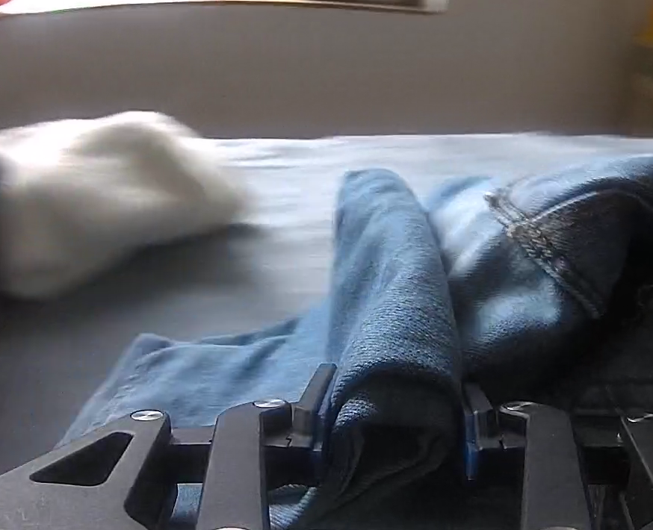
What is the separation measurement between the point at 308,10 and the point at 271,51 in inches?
5.67

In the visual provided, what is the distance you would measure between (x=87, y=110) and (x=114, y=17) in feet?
0.762

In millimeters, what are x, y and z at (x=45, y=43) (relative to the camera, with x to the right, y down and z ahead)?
(-687, -514, 1137)

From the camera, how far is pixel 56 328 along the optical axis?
38.5 cm

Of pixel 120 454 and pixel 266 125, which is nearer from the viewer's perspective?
pixel 120 454

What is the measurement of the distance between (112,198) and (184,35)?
0.953 meters

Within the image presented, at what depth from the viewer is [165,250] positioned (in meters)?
0.486

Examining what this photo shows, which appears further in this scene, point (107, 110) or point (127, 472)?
point (107, 110)

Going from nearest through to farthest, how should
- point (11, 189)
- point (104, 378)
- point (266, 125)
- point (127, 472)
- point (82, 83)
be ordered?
point (127, 472), point (104, 378), point (11, 189), point (82, 83), point (266, 125)

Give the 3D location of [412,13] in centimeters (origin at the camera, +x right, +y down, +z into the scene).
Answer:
(22.0, -68.1, 138.4)

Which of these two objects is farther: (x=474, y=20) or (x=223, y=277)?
(x=474, y=20)

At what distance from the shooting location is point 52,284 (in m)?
0.426

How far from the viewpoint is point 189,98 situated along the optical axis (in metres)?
1.313

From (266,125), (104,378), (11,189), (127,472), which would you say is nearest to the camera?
(127,472)

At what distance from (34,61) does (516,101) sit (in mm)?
1340

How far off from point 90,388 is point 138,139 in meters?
0.244

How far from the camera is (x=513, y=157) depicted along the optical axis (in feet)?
2.495

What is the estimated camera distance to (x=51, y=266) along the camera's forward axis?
425 millimetres

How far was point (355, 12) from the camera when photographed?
134.3cm

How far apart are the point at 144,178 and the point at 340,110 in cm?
104.0

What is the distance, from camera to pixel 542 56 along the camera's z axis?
4.923 feet

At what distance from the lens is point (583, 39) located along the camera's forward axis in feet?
4.908

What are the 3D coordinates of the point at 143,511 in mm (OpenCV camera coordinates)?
(-29, 37, 76)
